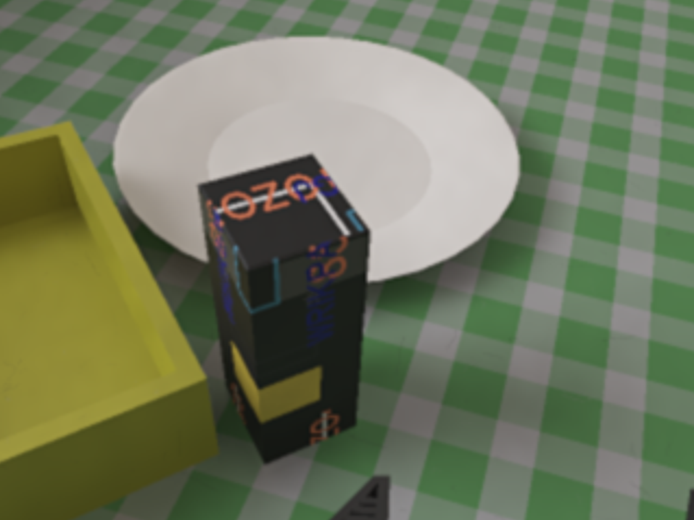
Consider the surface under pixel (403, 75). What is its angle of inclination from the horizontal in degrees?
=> 19
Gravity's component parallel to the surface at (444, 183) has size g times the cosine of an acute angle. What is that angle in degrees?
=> 70
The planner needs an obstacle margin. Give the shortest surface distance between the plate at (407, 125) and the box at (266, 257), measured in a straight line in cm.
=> 2.5
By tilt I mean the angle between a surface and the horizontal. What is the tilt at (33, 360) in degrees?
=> 0
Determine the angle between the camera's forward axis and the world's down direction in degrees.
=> 45
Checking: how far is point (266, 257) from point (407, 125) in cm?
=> 25.9
